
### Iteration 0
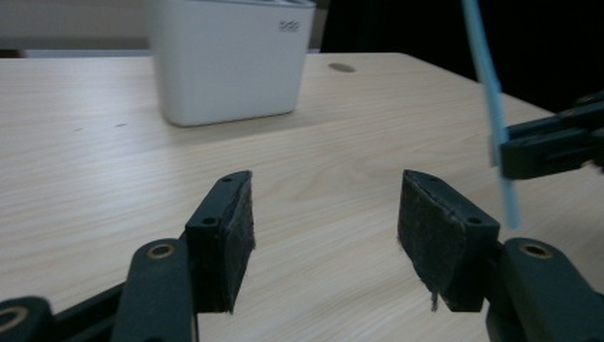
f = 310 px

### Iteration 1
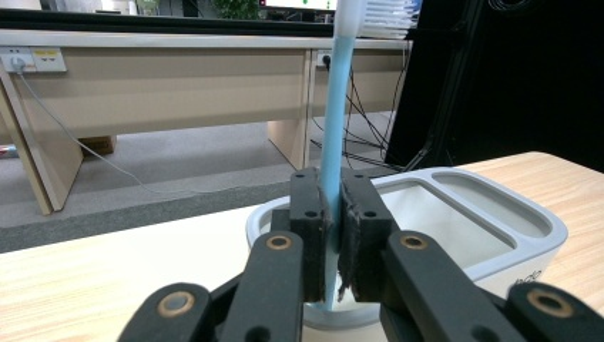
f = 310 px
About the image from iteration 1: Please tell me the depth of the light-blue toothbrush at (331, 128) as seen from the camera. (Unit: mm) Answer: 92 mm
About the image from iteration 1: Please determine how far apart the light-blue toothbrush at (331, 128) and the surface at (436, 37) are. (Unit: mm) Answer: 1272 mm
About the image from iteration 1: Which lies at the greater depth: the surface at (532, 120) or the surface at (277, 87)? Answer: The surface at (277, 87)
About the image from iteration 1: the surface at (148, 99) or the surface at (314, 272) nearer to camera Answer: The surface at (314, 272)
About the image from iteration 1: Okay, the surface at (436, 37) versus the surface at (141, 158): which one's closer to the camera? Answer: The surface at (436, 37)
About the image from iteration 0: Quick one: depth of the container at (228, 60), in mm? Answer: 273 mm
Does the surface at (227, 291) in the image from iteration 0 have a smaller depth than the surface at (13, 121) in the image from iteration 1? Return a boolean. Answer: True
